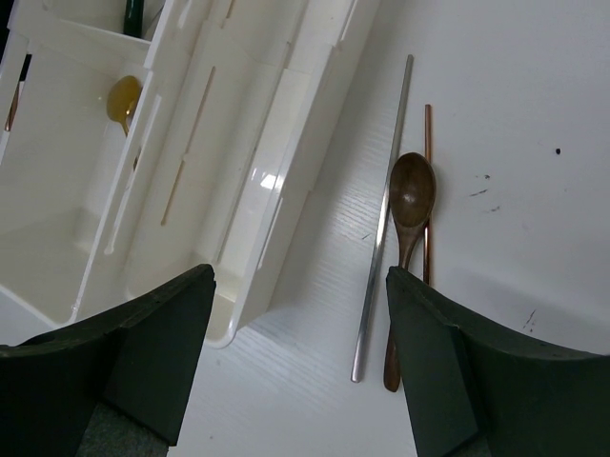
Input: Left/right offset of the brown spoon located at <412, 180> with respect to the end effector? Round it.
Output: right: 7 cm
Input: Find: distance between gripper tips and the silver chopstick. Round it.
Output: 13 cm
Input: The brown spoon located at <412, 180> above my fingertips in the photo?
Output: yes
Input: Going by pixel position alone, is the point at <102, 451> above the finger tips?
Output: no
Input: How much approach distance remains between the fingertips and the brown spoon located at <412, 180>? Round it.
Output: 10 cm
